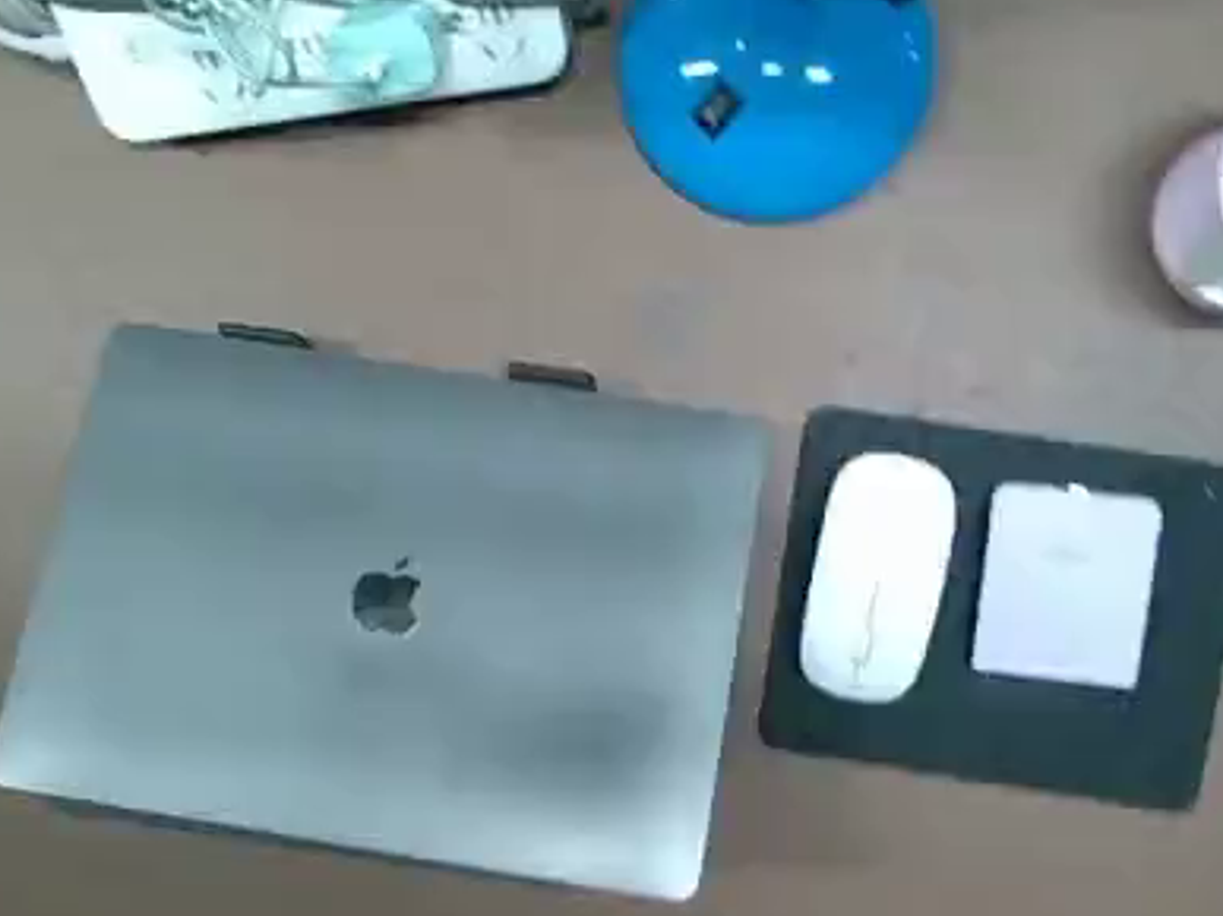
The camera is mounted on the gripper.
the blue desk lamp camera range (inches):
21
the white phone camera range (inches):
22
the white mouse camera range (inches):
21
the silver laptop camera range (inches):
21
